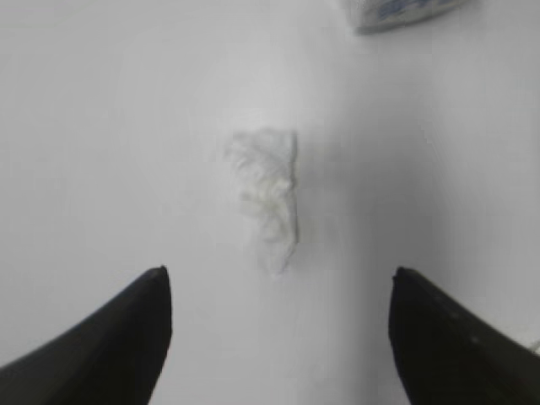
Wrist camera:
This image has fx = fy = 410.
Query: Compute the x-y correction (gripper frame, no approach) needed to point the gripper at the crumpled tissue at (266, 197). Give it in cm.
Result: Left by 0.6 cm, down by 2.5 cm.
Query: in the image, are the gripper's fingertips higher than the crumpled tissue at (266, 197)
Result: No.
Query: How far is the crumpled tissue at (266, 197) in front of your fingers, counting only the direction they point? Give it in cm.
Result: About 14.0 cm.
